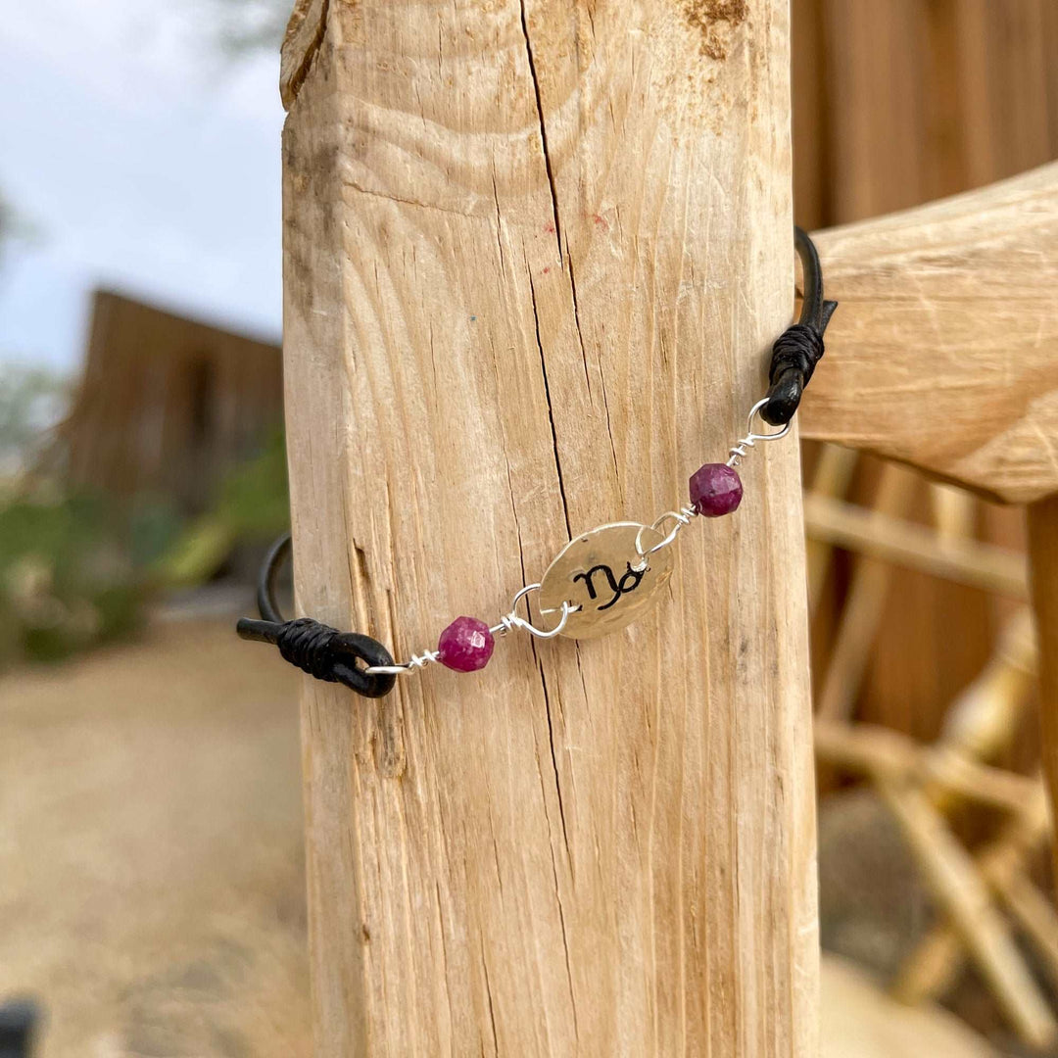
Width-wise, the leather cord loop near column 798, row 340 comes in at 0.5 centimeters.
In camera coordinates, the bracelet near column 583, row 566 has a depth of 14.7 centimeters.
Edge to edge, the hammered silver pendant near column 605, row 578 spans 1.1 centimeters.
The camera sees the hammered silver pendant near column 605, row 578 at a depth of 14.7 centimeters.
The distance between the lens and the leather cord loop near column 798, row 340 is 15.0 centimeters.
